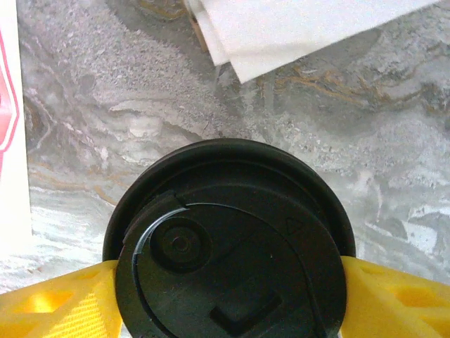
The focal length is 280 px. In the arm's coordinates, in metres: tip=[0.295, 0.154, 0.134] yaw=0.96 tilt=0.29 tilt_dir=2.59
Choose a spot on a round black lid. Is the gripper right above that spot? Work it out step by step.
Round black lid: pixel (232, 240)
Going straight down, the gripper lands at: (229, 273)
Offset right in the image ~ 0.001 m
Offset up in the image ~ 0.016 m
Image right, in the arm's axes = (cos(yaw), sin(yaw)) = (cos(0.96), sin(0.96)) = (0.574, 0.819)
Image up, in the arm's axes = (-sin(yaw), cos(yaw)) = (-0.819, 0.574)
Move = offset right * image right + offset up * image up = 0.001 * (0.574, 0.819) + 0.016 * (-0.819, 0.574) = (-0.013, 0.010) m
New position = tip + move = (0.295, 0.154) + (-0.013, 0.010) = (0.282, 0.164) m
Length of the move = sqrt((-0.013)**2 + 0.010**2) = 0.016 m
Lined up (within 0.02 m)? 0.016 < 0.02, so yes
